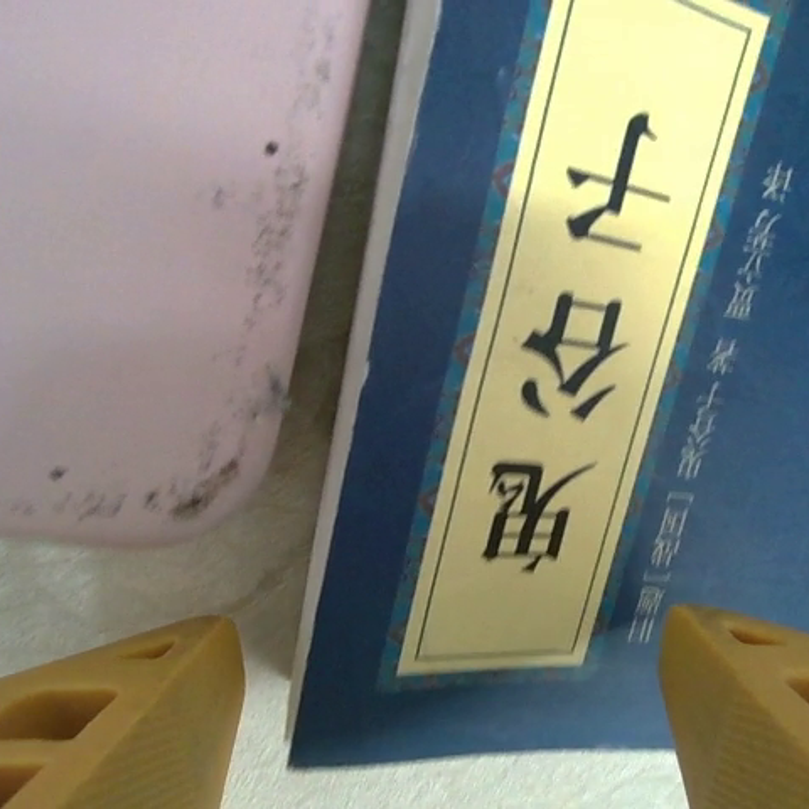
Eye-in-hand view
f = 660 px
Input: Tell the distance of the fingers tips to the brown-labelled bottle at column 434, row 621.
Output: not found
